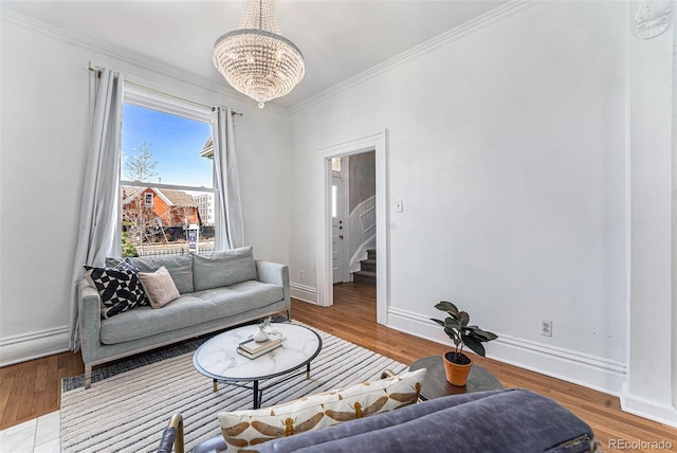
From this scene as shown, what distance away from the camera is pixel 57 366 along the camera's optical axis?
2.26 meters

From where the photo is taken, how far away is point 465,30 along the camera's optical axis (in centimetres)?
250

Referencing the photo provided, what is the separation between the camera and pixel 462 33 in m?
2.53

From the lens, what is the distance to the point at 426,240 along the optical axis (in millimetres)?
2801

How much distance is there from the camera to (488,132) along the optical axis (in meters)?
2.41

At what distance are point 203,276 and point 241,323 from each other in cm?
67

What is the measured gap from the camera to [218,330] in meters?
2.89

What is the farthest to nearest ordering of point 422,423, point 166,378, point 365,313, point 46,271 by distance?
point 365,313
point 46,271
point 166,378
point 422,423

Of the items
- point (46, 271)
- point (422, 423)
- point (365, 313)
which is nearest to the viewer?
point (422, 423)

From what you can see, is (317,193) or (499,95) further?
(317,193)

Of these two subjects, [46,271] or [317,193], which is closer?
[46,271]

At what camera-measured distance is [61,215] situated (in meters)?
2.56

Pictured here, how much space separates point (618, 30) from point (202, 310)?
12.7ft

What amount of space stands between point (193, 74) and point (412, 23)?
2.58m

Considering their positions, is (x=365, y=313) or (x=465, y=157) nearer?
(x=465, y=157)

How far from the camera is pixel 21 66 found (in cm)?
240

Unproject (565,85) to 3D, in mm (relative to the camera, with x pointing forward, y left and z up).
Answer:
(2053, -1710, 1065)

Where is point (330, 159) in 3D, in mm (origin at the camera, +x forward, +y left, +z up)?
(3873, 113, 955)

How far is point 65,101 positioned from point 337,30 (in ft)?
8.77

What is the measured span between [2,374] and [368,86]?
4312mm

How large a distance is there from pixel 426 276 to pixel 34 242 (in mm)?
3670

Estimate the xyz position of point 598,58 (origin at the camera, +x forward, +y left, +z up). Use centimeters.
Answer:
(193, -184, 119)

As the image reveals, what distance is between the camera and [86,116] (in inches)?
106
